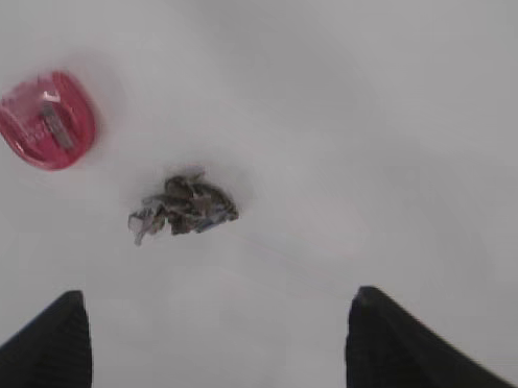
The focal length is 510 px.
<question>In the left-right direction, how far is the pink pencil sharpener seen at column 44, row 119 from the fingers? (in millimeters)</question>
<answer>I'd say 71 millimeters left.</answer>
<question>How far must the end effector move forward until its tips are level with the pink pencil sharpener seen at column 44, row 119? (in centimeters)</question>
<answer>I'd say 11.5 centimeters.</answer>
